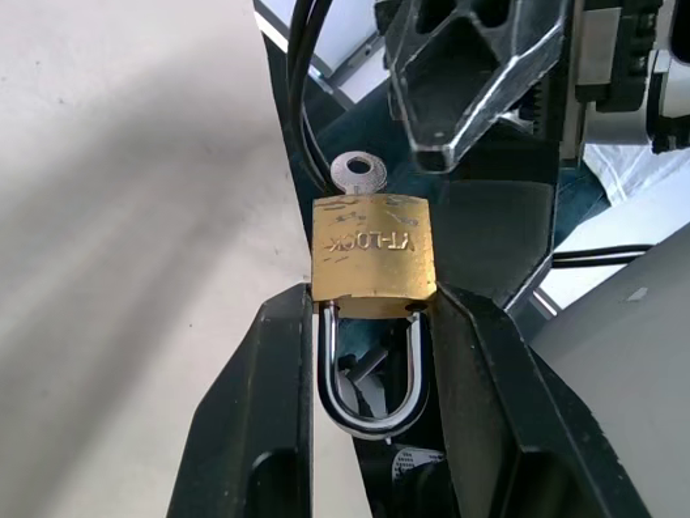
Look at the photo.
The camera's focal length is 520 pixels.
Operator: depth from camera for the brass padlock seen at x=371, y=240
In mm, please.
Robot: 95 mm.
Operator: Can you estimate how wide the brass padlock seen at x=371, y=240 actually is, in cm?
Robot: 2.2 cm.
